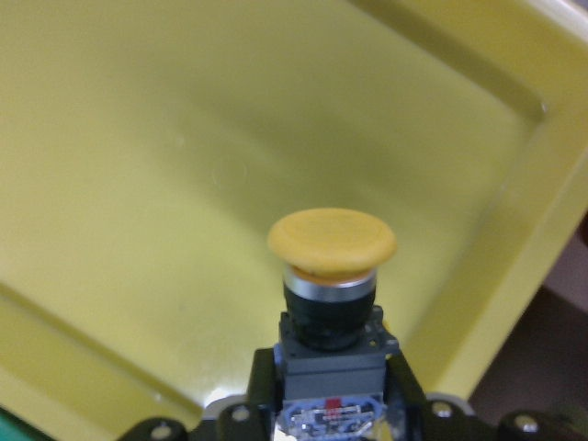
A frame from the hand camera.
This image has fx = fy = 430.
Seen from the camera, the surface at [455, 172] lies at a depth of 20.4 centimeters.
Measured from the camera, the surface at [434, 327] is 19.7 centimeters away.
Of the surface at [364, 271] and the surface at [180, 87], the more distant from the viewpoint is the surface at [180, 87].
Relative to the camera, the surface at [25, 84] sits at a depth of 20.2 centimeters.
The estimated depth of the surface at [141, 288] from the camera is 20.7 centimeters.
